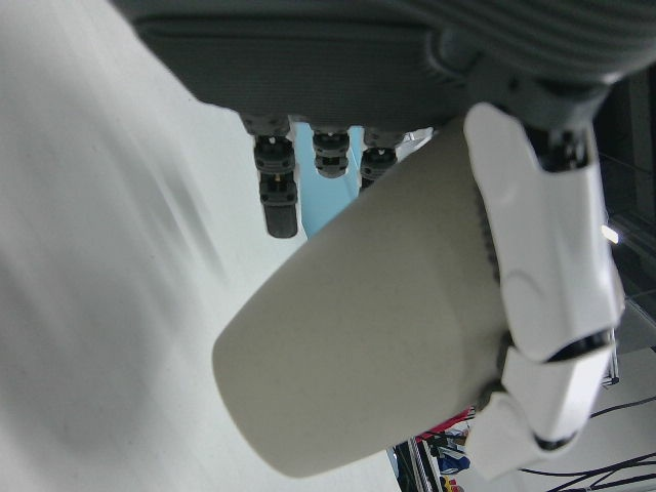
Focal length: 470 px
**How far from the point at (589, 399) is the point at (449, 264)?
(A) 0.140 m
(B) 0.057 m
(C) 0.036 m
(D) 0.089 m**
(C) 0.036 m

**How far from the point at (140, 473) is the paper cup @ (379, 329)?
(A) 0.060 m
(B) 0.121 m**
(B) 0.121 m

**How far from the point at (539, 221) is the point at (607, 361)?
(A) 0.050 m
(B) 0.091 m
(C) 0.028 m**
(C) 0.028 m

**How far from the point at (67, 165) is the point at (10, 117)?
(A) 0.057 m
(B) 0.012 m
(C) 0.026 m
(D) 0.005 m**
(C) 0.026 m

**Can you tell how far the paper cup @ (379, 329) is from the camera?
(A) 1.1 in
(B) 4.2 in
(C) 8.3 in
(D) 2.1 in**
(B) 4.2 in

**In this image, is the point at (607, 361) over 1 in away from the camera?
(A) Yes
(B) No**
(A) Yes

